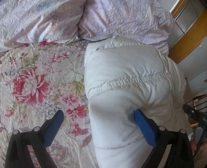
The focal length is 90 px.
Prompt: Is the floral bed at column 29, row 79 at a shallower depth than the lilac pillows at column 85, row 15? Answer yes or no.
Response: yes

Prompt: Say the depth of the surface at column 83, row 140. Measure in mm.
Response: approx. 158mm

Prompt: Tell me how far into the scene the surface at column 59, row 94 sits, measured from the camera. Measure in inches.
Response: approx. 7.3in

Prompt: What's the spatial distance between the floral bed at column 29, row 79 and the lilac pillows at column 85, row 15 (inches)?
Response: approx. 11.2in

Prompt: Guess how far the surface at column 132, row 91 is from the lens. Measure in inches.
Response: approx. 4.6in

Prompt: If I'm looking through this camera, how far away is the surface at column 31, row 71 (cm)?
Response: approx. 18.2cm

